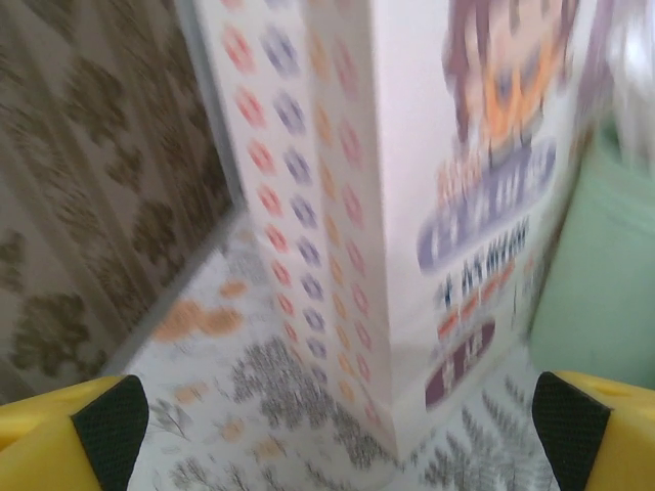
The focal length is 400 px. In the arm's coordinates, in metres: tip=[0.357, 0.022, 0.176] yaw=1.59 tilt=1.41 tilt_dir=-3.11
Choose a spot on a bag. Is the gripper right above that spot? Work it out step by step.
Bag: at (430, 205)
Spot straight below the gripper: below the image
Error right in the image ≈ 0.033 m
Error up in the image ≈ 0.064 m
Image right, in the arm's axes = (cos(yaw), sin(yaw)) = (cos(1.59), sin(1.59)) = (-0.019, 1.000)
Image up, in the arm's axes = (-sin(yaw), cos(yaw)) = (-1.000, -0.019)
Move = error right * image right + error up * image up = 0.033 * (-0.019, 1.000) + 0.064 * (-1.000, -0.019) = (-0.065, 0.032) m
Target = tip + move = (0.357, 0.022) + (-0.065, 0.032) = (0.292, 0.054) m
Length of the move = sqrt((-0.065)^2 + 0.032^2) = 0.072 m
Lined up (within 0.02 m)? 0.072 >= 0.02, so no
